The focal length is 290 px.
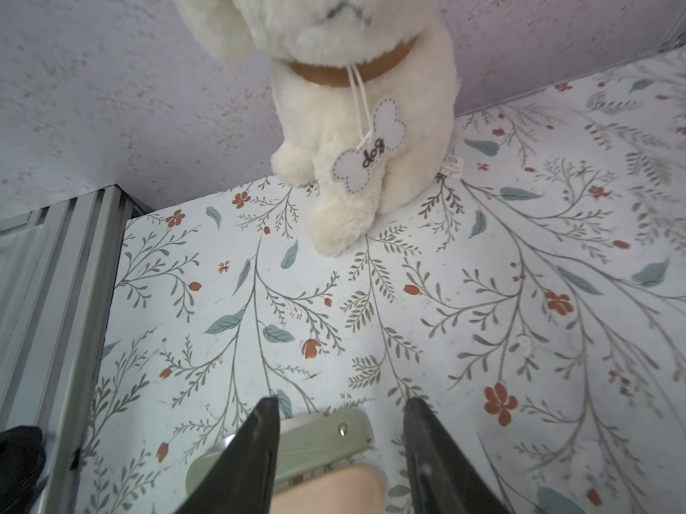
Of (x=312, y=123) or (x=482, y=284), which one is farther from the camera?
(x=482, y=284)

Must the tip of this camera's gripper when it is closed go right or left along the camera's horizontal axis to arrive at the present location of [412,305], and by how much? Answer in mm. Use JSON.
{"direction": "right", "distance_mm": 49}

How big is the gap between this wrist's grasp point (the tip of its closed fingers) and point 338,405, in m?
0.088

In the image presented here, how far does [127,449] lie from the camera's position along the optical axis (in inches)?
6.98

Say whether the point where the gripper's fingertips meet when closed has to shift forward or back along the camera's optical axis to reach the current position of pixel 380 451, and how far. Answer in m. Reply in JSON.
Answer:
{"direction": "forward", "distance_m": 0.066}

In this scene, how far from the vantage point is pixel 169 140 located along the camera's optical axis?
294mm

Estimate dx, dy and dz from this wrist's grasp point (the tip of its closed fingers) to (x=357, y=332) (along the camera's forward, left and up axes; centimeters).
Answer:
(10.1, -1.0, 0.1)

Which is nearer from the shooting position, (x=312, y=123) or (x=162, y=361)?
(x=312, y=123)

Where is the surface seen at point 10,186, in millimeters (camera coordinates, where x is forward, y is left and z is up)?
(281, 329, 65)

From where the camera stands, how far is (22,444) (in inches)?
6.92

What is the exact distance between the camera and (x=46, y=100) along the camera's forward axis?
0.239m

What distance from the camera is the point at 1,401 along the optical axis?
0.202 m

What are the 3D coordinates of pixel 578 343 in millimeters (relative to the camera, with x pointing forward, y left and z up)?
(178, -144, -49)

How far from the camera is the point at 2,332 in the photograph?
0.231m

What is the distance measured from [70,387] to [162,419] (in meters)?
0.076

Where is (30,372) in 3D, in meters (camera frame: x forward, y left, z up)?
(0.211, 0.229, -0.079)

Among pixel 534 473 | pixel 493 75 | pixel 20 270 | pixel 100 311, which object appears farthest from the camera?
pixel 493 75

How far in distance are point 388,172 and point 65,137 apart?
0.299 meters

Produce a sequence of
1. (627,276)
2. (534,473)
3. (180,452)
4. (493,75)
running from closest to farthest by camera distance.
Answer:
(534,473)
(180,452)
(627,276)
(493,75)

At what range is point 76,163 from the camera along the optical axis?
0.927 ft

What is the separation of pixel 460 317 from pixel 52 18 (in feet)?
1.156

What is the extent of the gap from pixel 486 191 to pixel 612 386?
0.486 feet

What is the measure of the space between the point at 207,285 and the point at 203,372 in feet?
0.210

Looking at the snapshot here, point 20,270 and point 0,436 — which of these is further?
point 20,270

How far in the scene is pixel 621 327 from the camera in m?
0.180

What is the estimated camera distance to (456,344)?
0.610 ft

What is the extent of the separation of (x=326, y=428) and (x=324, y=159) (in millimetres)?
150
